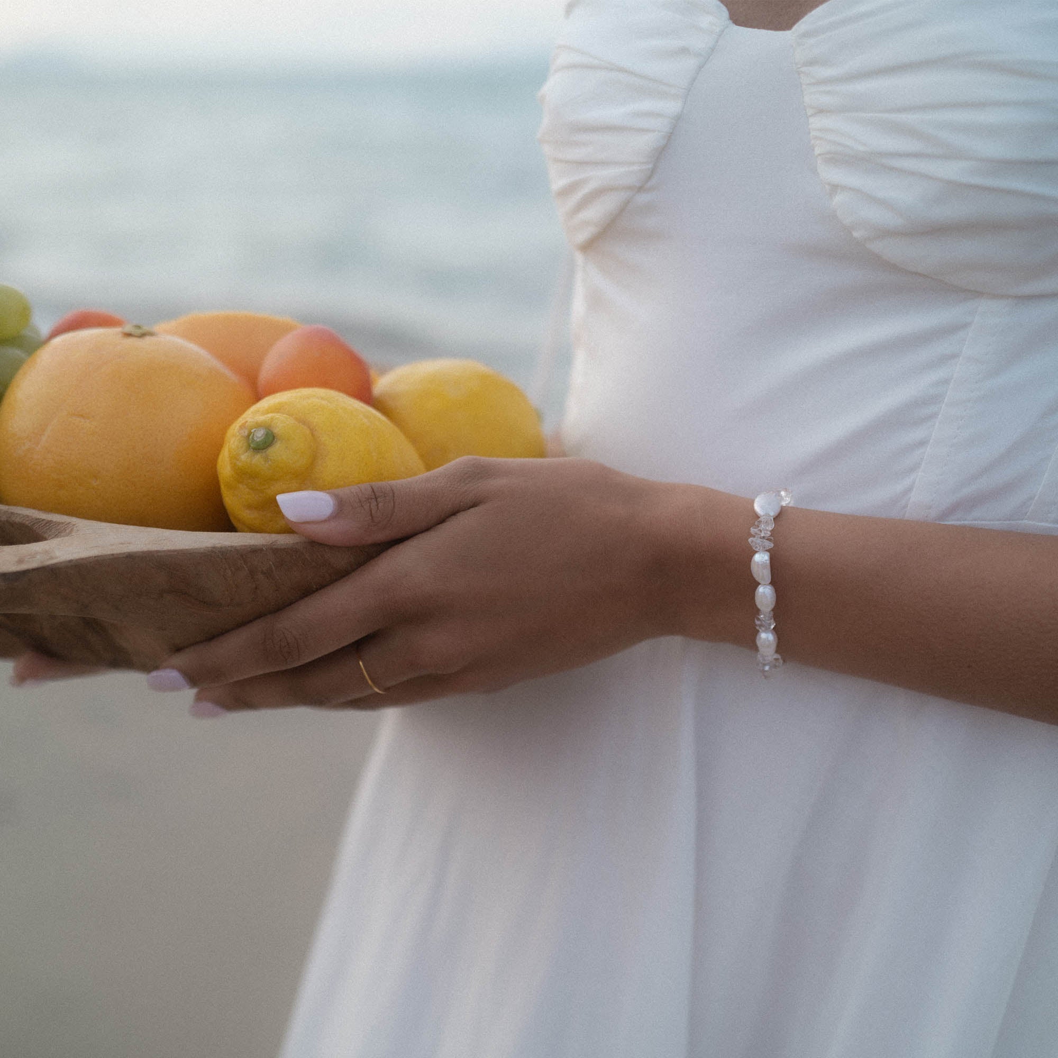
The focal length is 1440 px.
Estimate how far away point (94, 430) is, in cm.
45.0
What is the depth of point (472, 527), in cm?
43.3
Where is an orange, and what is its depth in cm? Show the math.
Location: (231, 336)
Edges: (154, 327), (299, 326)
Size in the image = sqrt((299 - 154)**2 + (327 - 326)**2) = 145 px
Physical size ~ 5.4 cm
Distance = focal length * physical size / size in the image = 1440 * 5.4 / 145 = 53.6 cm
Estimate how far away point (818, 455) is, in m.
0.484
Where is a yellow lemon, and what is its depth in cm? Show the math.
Location: (306, 453)
Edges: (219, 476), (397, 429)
Size in the image = sqrt((397 - 219)**2 + (476 - 429)**2) = 184 px
Physical size ~ 5.6 cm
Distance = focal length * physical size / size in the image = 1440 * 5.6 / 184 = 43.8 cm
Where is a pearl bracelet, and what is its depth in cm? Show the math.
Location: (764, 575)
Edges: (764, 675), (768, 493)
Size in the image = sqrt((768 - 764)**2 + (675 - 493)**2) = 182 px
Physical size ~ 5.8 cm
Distance = focal length * physical size / size in the image = 1440 * 5.8 / 182 = 45.9 cm
